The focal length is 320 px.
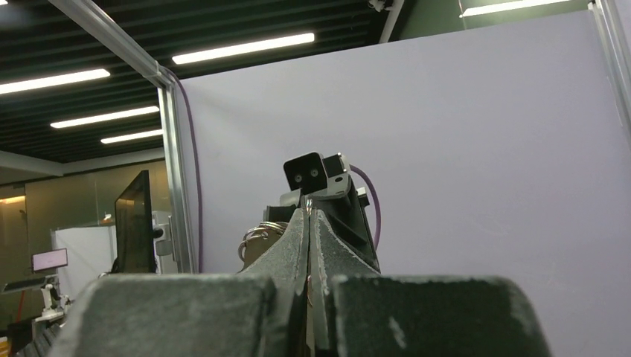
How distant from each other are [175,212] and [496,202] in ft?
2.308

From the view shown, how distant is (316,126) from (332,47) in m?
2.308

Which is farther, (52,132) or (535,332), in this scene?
(52,132)

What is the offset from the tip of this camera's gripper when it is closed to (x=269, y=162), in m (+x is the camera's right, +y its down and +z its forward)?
(-0.098, -0.055, 0.575)

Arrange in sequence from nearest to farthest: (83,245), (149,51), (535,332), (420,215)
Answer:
(535,332) < (420,215) < (149,51) < (83,245)

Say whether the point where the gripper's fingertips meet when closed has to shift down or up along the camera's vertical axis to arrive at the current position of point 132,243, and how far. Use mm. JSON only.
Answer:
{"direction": "down", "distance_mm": 110}

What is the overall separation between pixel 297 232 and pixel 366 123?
0.643 metres

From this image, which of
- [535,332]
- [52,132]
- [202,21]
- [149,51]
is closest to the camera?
[535,332]

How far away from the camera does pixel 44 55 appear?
2.312 m

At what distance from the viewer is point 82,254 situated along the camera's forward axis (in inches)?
149.36

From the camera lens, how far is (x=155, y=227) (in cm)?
65.2

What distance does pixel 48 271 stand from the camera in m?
3.515

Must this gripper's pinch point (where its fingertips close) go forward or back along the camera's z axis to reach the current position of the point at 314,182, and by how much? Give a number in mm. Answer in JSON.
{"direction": "forward", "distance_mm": 181}

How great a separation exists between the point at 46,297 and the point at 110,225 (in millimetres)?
1079

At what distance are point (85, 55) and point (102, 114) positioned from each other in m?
1.072

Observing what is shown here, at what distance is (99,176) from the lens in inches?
166.16

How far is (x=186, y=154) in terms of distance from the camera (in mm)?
726

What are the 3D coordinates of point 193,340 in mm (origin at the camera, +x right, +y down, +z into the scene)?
(-11, 15, 30)

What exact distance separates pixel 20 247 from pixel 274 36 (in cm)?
423.7

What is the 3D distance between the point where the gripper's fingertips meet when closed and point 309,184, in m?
0.182

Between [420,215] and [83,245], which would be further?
[83,245]

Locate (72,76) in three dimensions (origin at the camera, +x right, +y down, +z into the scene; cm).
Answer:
(-190.6, -80.6, 250.3)

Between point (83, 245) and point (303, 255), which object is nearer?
point (303, 255)

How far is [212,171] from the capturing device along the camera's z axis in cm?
72.5

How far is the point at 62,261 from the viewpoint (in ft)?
11.481

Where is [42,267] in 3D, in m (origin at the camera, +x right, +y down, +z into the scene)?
(-2.862, 0.929, 3.338)

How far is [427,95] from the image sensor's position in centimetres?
73.0
